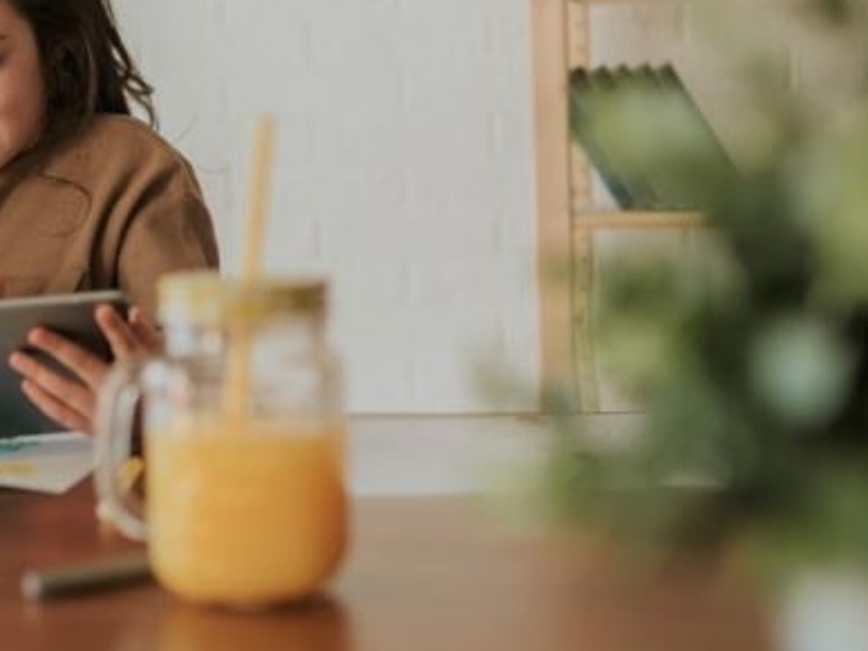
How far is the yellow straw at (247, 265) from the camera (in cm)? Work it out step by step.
Endpoints: (265, 113), (234, 415)
True size: about 12.0 cm
Size in the image = sqrt((265 - 234)^2 + (415 - 113)^2) = 304 px
Focal length: about 2080 px
Distance from the camera = focal length * true size / size in the image = 2080 * 12.0 / 304 = 82.1 cm
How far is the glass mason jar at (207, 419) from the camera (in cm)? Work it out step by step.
Endpoints: (221, 274), (221, 605)
True size: about 13.3 cm
Size in the image = 605 - 274 = 331 px
Distance from the camera = focal length * true size / size in the image = 2080 * 13.3 / 331 = 83.6 cm
